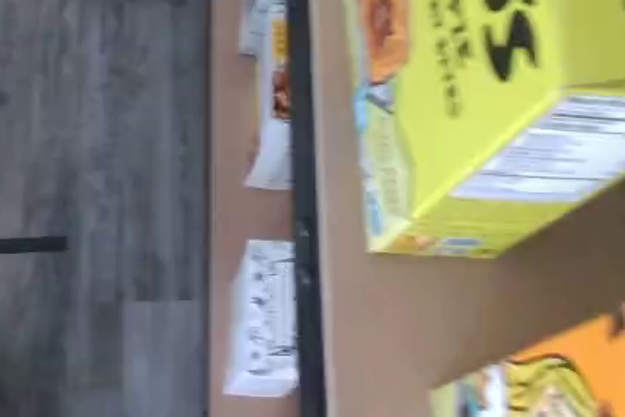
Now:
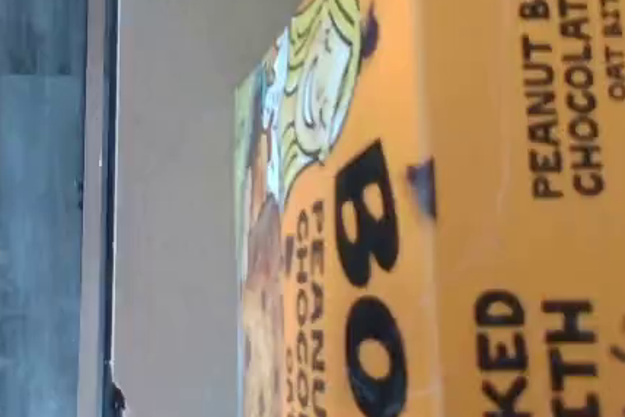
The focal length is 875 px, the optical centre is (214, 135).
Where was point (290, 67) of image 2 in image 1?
[510, 406]
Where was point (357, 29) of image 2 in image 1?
[595, 416]
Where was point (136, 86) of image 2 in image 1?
[346, 387]
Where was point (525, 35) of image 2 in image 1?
out of view
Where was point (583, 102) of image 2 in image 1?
out of view
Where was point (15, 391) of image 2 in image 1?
out of view
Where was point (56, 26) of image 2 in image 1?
[178, 255]
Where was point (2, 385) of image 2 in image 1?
out of view
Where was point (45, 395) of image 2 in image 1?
out of view
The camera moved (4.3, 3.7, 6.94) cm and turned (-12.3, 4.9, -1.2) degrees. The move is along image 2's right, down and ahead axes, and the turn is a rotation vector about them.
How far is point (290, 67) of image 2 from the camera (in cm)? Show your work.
Match in image 1: (510, 406)
Lens distortion: small
Without the rotation = (510, 406) rotated by (12.3, -4.9, 1.2) degrees = (415, 211)
Shift in y = 211 - 67 = 144 px
Pixels from centre = 211 - 135 = 76 px
Depth = (focal length * move down - pixels from centre * move ahead) / shift = (875 * 3.7 - 76 * 6.94) / 144 = (3237.5 - 527.44) / 144 = 2710.06 / 144 = 18.8 cm
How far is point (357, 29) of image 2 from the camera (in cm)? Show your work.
Match in image 1: (595, 416)
Lens distortion: small
Without the rotation = (595, 416) rotated by (12.3, -4.9, 1.2) degrees = (491, 220)
Shift in y = 220 - 29 = 191 px
Pixels from centre = 220 - 135 = 85 px
Depth = (focal length * move down - pixels from centre * move ahead) / shift = (875 * 3.7 - 85 * 6.94) / 191 = (3237.5 - 589.9) / 191 = 2647.6 / 191 = 13.9 cm
